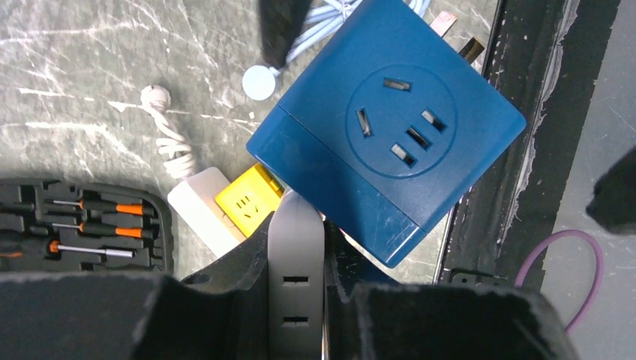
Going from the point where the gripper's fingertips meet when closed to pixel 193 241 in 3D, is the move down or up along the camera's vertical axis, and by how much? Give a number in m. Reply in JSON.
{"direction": "down", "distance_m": 0.059}

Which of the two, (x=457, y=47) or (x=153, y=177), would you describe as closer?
(x=457, y=47)

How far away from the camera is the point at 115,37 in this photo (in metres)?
0.375

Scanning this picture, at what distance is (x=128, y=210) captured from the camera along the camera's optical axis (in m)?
0.388

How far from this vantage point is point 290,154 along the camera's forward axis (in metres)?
0.090

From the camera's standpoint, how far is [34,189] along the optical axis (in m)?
0.393

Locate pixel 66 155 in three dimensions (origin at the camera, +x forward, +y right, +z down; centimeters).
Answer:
(40.5, -31.7, -3.3)

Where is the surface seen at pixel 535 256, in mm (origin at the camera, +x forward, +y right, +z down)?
(399, 271, 93)

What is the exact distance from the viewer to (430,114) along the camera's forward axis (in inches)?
3.59

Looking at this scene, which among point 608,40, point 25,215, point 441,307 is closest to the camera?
point 441,307

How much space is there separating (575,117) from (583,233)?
133mm

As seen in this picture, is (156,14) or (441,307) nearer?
(441,307)

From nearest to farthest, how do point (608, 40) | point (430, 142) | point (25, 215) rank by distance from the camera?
1. point (430, 142)
2. point (608, 40)
3. point (25, 215)

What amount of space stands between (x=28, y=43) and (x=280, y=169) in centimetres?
46.9

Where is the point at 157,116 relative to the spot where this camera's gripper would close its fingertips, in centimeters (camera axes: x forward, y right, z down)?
(18.9, -16.1, -8.6)

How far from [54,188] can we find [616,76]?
2.156 feet

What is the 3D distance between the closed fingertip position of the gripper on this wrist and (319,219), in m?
0.055

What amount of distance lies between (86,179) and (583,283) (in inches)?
25.37

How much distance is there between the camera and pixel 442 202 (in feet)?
0.309

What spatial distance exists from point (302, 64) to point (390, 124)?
1.010 ft

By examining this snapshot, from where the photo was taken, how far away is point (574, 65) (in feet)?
1.162

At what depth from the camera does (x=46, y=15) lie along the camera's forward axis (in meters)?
0.373

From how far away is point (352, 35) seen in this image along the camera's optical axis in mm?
87

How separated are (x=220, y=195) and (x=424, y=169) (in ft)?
0.928

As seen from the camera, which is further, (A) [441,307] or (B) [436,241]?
(B) [436,241]

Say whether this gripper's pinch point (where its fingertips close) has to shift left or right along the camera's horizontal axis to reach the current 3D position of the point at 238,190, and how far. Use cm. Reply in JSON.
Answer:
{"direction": "left", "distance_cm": 7.6}

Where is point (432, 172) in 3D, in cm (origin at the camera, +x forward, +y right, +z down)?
(9.2, 3.3, -0.3)
